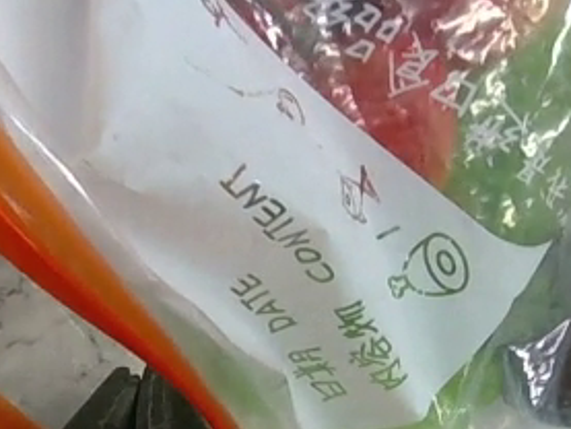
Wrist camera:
> How far is the surface at (15,312) from where the picture was taken?
[1] 8 centimeters
[2] 15 centimeters
2
> what is distance of the surface at (405,283) to the camera
[1] 13 centimeters
[2] 25 centimeters
1
> If I'm looking through this camera, how far away is the surface at (192,283)?
[1] 24 centimeters
[2] 12 centimeters
[3] 6 centimeters
[4] 3 centimeters
2
> distance from camera to the surface at (176,29)?
[1] 11 centimeters
[2] 7 centimeters
1
> Can you tell if the surface at (324,283) is more than 5.3 centimeters away from the camera?
[1] Yes
[2] No
1
> The surface at (165,64) and the surface at (192,283): distance?
[1] 2 centimeters
[2] 3 centimeters
2
> How much is the distance from the surface at (324,283) to the surface at (176,29)?
[1] 3 centimeters
[2] 4 centimeters
[3] 6 centimeters
[4] 2 centimeters
2
